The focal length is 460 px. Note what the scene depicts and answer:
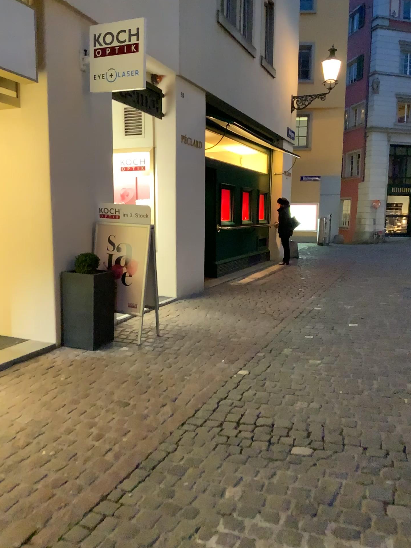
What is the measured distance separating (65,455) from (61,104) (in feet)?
10.2

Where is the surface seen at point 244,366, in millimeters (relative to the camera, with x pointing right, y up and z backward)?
(325, -782, -3845)

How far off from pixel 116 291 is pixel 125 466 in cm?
234

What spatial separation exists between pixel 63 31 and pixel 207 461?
3.82 metres

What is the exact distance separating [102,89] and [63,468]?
3.37 meters

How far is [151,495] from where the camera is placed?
2098 mm

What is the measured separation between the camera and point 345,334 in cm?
463

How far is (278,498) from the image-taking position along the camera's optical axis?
6.72 ft

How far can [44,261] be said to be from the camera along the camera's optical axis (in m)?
4.23

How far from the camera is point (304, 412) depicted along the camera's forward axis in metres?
2.93

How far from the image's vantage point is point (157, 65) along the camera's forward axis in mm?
4117

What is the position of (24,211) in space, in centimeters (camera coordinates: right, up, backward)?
(-169, 58, -424)

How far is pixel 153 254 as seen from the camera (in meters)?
4.56

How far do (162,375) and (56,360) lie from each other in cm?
96

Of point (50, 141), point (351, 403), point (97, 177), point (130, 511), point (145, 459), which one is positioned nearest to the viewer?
point (130, 511)

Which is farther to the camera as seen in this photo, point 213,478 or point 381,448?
point 381,448

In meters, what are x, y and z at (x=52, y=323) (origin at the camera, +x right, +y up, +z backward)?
(-1.42, -0.46, -4.25)

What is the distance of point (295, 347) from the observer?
431cm

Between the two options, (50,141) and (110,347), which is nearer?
(50,141)

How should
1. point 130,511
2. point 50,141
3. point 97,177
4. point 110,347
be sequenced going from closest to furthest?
point 130,511 → point 50,141 → point 110,347 → point 97,177

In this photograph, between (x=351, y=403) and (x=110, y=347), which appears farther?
(x=110, y=347)

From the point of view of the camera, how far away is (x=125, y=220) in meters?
4.56

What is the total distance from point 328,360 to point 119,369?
5.76ft
